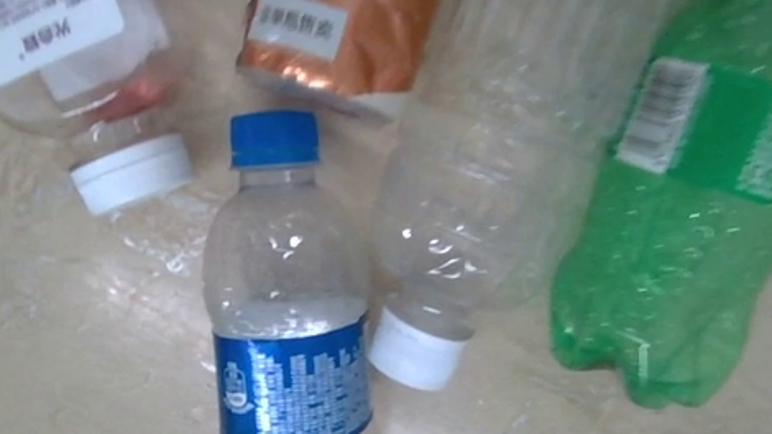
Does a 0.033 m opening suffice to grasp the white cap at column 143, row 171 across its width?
Yes
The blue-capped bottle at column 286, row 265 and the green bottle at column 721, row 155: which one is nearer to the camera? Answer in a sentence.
In the depth comparison of the blue-capped bottle at column 286, row 265 and the green bottle at column 721, row 155, the closer one is the green bottle.
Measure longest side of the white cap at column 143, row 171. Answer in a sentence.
The span of the white cap at column 143, row 171 along its longest direction is 0.038 m.
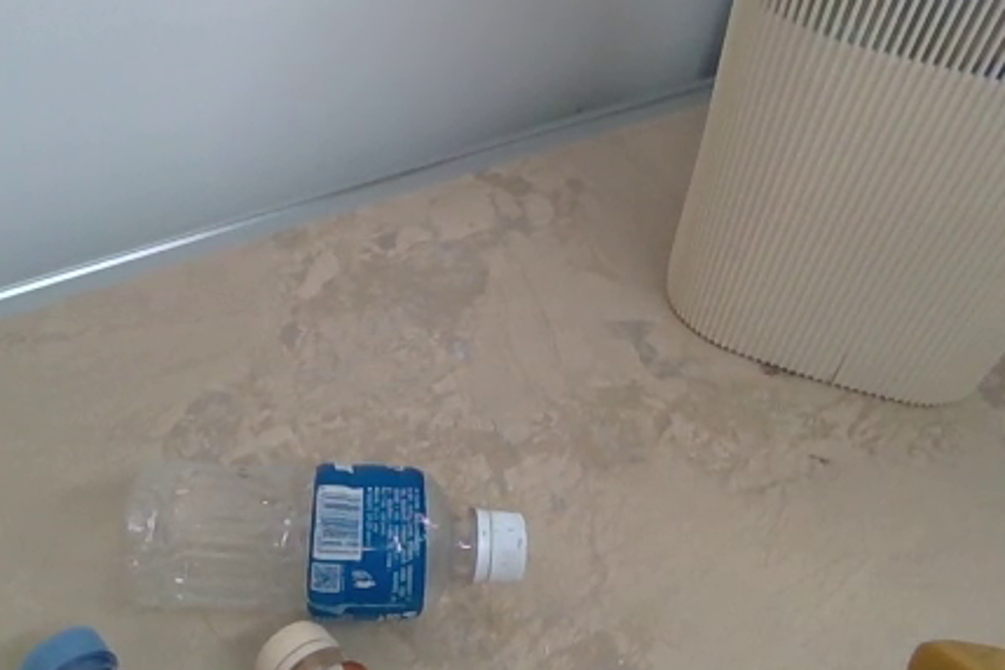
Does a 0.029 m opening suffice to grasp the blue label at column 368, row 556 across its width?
No
